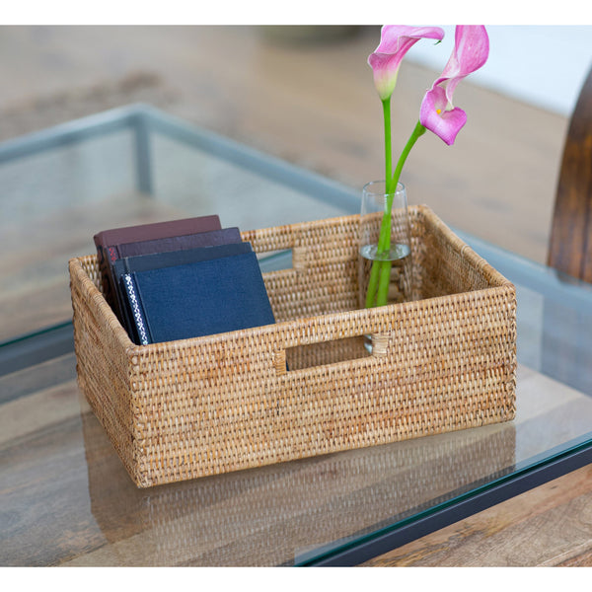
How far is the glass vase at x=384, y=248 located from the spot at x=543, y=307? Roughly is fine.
Taking depth into account, the glass vase at x=384, y=248 and the spot at x=543, y=307 are 0.3 m apart.

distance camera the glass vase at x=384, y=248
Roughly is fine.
In camera coordinates, the glass vase at x=384, y=248 has a depth of 1.5 m.

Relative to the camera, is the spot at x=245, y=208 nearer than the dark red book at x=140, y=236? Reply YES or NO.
NO

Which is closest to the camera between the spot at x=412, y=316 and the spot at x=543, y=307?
Of the two, the spot at x=412, y=316 and the spot at x=543, y=307, the one nearest the camera is the spot at x=412, y=316.

